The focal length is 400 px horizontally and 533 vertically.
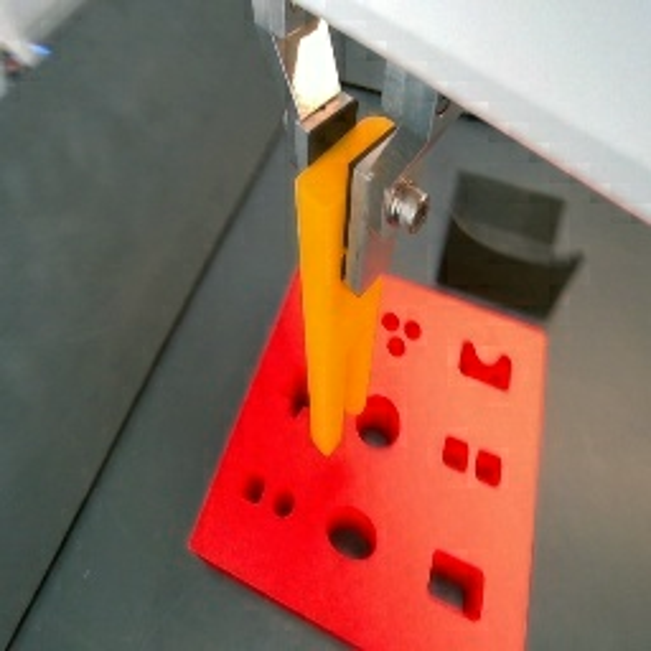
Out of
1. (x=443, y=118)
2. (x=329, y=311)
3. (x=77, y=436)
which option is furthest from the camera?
(x=77, y=436)

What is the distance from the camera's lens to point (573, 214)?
471 mm

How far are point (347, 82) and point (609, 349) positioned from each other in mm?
434

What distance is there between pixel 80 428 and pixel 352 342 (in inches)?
11.04

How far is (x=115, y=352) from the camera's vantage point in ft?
1.23

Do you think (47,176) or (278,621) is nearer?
(278,621)

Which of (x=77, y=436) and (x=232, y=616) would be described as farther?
(x=77, y=436)

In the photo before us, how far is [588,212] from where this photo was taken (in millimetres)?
472

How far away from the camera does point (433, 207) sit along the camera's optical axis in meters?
0.48

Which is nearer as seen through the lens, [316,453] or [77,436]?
[316,453]

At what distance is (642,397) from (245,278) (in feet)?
1.33

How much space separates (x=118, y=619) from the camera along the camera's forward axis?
0.31m

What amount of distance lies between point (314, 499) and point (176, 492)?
0.442 feet

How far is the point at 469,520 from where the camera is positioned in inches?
11.24

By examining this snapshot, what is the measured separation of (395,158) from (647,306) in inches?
17.45

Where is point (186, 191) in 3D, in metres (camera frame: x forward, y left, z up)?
(0.441, 0.146, 0.114)

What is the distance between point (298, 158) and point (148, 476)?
1.006 feet

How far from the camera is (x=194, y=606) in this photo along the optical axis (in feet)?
1.03

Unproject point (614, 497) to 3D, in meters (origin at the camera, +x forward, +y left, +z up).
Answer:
(0.335, -0.252, -0.108)

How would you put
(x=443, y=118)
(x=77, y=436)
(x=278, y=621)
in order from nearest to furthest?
(x=443, y=118) < (x=278, y=621) < (x=77, y=436)

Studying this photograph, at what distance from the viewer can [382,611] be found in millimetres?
264

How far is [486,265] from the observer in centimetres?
39.5

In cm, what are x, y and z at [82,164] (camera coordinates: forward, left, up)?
(37.1, 22.1, 11.6)
